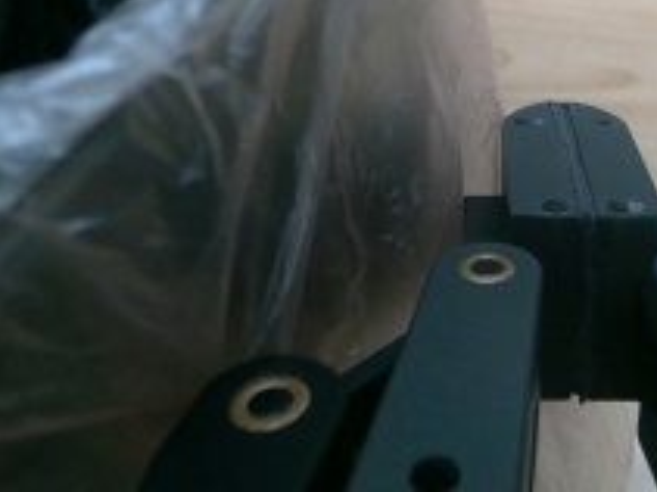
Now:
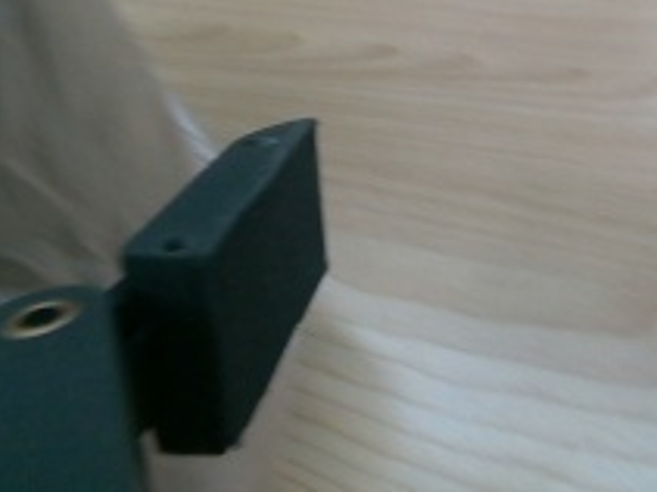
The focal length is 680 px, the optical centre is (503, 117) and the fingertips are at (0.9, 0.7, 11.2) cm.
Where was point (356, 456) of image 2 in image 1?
out of view
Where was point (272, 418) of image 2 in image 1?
out of view
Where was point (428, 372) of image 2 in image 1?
out of view
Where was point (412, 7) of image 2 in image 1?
[648, 19]
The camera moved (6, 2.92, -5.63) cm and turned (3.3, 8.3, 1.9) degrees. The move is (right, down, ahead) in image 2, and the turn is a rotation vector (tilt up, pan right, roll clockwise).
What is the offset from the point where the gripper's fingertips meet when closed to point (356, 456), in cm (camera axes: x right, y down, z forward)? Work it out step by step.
Match in image 1: out of view, so can't triangulate
Estimated depth ≈ 18.5 cm
Right of the camera = (x − centre x) × depth ÷ focal length = (356 − 503) × 18.5 ÷ 680 = -4.0 cm
Down from the camera = (y − centre y) × depth ÷ focal length = (456 − 117) × 18.5 ÷ 680 = 9.2 cm
From the fingertips = (right, down, depth) − fingertips = (-4.0, 9.2, 18.5) − (0.9, 0.7, 11.2) = (-4.9, 8.5, 7.3) cm
Between the fingers? no
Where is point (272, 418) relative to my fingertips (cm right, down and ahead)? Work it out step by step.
Match in image 1: out of view, so can't triangulate
Estimated depth ≈ 19.4 cm
Right of the camera = (x − centre x) × depth ÷ focal length = (272 − 503) × 19.4 ÷ 680 = -6.6 cm
Down from the camera = (y − centre y) × depth ÷ focal length = (418 − 117) × 19.4 ÷ 680 = 8.6 cm
From the fingertips = (right, down, depth) − fingertips = (-6.6, 8.6, 19.4) − (0.9, 0.7, 11.2) = (-7.5, 7.9, 8.2) cm
Between the fingers? no
